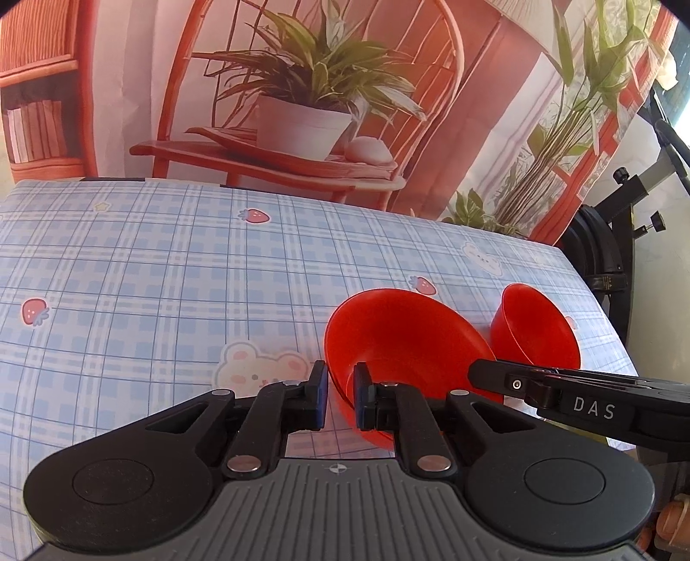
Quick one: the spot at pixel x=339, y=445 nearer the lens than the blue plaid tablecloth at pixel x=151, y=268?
yes

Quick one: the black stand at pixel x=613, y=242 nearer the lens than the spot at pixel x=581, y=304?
no

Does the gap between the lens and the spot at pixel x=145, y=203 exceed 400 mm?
no

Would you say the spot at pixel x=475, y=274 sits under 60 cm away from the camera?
yes

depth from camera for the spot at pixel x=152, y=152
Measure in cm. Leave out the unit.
41.1

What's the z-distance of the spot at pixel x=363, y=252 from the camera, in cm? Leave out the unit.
33.1

